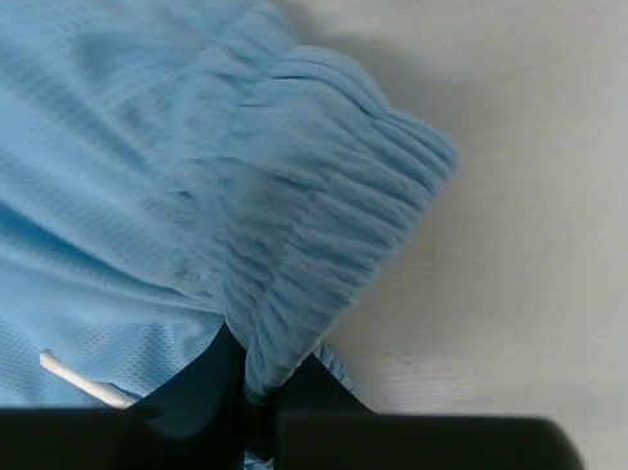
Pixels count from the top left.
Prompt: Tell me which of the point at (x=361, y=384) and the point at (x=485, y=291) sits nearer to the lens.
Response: That's the point at (x=485, y=291).

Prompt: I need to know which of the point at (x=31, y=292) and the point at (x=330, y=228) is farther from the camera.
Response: Looks like the point at (x=31, y=292).

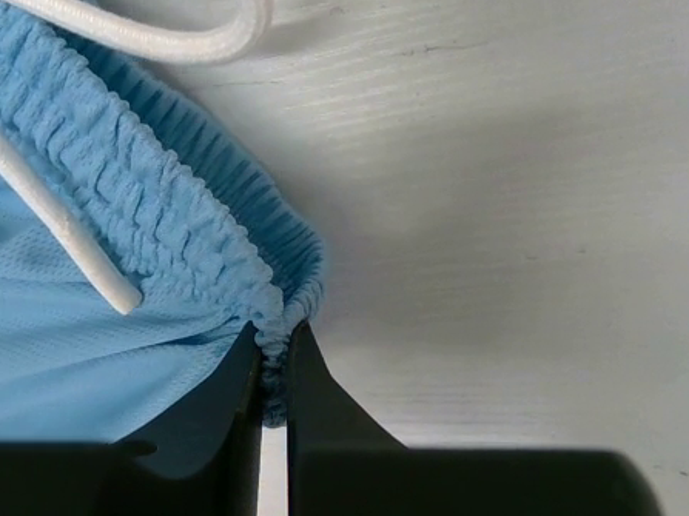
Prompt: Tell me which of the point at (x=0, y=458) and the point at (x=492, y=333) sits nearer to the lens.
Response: That's the point at (x=0, y=458).

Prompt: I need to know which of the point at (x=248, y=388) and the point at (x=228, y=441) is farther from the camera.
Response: Looks like the point at (x=248, y=388).

